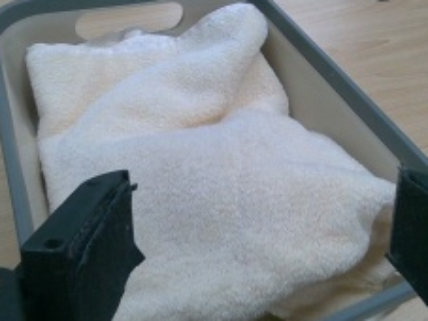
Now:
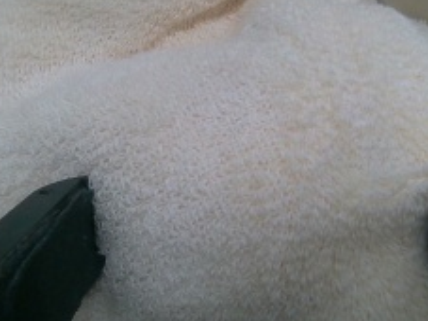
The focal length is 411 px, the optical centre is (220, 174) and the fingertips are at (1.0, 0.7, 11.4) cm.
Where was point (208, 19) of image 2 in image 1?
[205, 124]
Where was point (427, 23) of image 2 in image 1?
[315, 130]
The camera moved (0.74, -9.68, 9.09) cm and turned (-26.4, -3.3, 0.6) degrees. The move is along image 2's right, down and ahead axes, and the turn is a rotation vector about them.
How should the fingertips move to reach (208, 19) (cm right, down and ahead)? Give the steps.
Same point in image 1: (205, 124)
Lens distortion: small
Corrected for the turn = (205, 124) rotated by (26.4, 3.3, -0.6) degrees = (227, -96)
Disparity in y = -96 - 19 = -115 px
Pixels from centre = -96 - 174 = -270 px
Depth = (focal length · move down - pixels from centre · move ahead) / disparity = (411 · (-9.68) - (-270) · 9.09) / (-115) = (-3978.48 - (-2454.3)) / (-115) = -1524.18 / (-115) = 13.3 cm
Right of the camera = (x - centre x) · depth / focal length = (208 - 220) · 13.3 / 411 = -0.4 cm
Down from the camera = (y - centre y) · depth / focal length = (19 - 174) · 13.3 / 411 = -5.0 cm
Offset = (right, down, depth) - fingertips = (-0.4, -5.0, 13.3) - (1.0, 0.7, 11.4) = (-1.4, -5.7, 1.9) cm
Would closing now pinch that exact spot? no
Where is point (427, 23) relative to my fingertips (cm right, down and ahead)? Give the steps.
Same point in image 1: (315, 130)
Lens distortion: small
Corrected for the turn = (315, 130) rotated by (26.4, 3.3, -0.6) degrees = (359, -92)
Disparity in y = -92 - 23 = -115 px
Pixels from centre = -92 - 174 = -266 px
Depth = (focal length · move down - pixels from centre · move ahead) / disparity = (411 · (-9.68) - (-266) · 9.09) / (-115) = (-3978.48 - (-2417.94)) / (-115) = -1560.54 / (-115) = 13.6 cm
Right of the camera = (x - centre x) · depth / focal length = (427 - 220) · 13.6 / 411 = 6.8 cm
Down from the camera = (y - centre y) · depth / focal length = (23 - 174) · 13.6 / 411 = -5.0 cm
Offset = (right, down, depth) - fingertips = (6.8, -5.0, 13.6) - (1.0, 0.7, 11.4) = (5.8, -5.7, 2.2) cm
Would closing now pinch that exact spot? no
